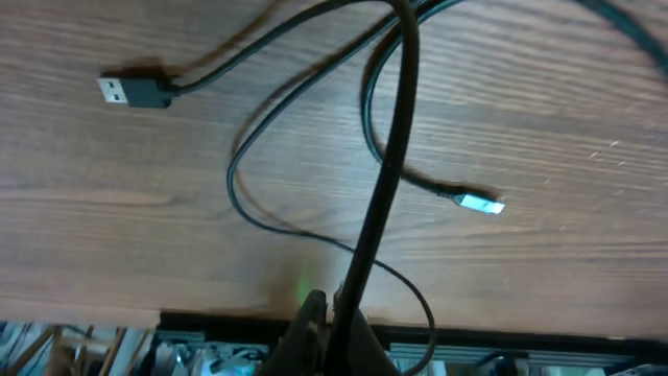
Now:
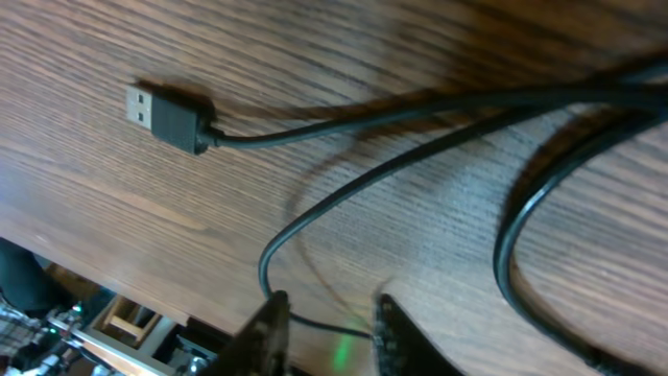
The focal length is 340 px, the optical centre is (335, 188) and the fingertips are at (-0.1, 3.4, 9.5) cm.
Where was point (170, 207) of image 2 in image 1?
[138, 189]
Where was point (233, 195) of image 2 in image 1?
[192, 157]
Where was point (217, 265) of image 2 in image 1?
[184, 234]
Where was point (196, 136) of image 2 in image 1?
[161, 94]
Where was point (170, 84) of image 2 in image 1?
[128, 66]
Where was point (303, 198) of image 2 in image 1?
[241, 141]
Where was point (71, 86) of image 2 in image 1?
[45, 103]
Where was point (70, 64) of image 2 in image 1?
[47, 85]
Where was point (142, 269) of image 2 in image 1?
[107, 276]
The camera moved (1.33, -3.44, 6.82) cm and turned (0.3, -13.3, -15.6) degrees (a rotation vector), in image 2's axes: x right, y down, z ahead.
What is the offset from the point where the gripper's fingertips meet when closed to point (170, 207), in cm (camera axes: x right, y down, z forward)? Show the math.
Same point in image 1: (138, 189)
Lens distortion: small
Corrected for the turn = (138, 189) rotated by (-0.3, 13.3, 15.6) degrees = (238, 153)
Disparity in x = 238 - 170 = 68 px
Pixels from centre = 238 - 335 = -97 px
Depth = (focal length · move right - pixels from centre · move ahead) / disparity = (340 · 1.33 - (-97) · 6.82) / 68 = (452.2 - (-661.54)) / 68 = 1113.74 / 68 = 16.4 cm
Right of the camera = (x - centre x) · depth / focal length = (170 - 335) · 16.4 / 340 = -8.0 cm
Down from the camera = (y - centre y) · depth / focal length = (207 - 188) · 16.4 / 340 = 0.9 cm
Offset = (right, down, depth) - fingertips = (-8.0, 0.9, 16.4) - (-0.1, 3.4, 9.5) = (-7.9, -2.5, 6.9) cm
Would the fingertips close on that exact spot? no
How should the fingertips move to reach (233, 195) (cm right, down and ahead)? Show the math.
Same point in image 1: (192, 157)
Lens distortion: small
Corrected for the turn = (192, 157) rotated by (-0.3, 13.3, 15.6) degrees = (289, 136)
Disparity in y = 136 - 195 = -59 px
Pixels from centre = 136 - 188 = -52 px
Depth = (focal length · move down - pixels from centre · move ahead) / disparity = (340 · (-3.44) - (-52) · 6.82) / (-59) = (-1169.6 - (-354.64)) / (-59) = -814.96 / (-59) = 13.8 cm
Right of the camera = (x - centre x) · depth / focal length = (233 - 335) · 13.8 / 340 = -4.1 cm
Down from the camera = (y - centre y) · depth / focal length = (195 - 188) · 13.8 / 340 = 0.3 cm
Offset = (right, down, depth) - fingertips = (-4.1, 0.3, 13.8) - (-0.1, 3.4, 9.5) = (-4.0, -3.1, 4.3) cm
Would the fingertips close on that exact spot? no
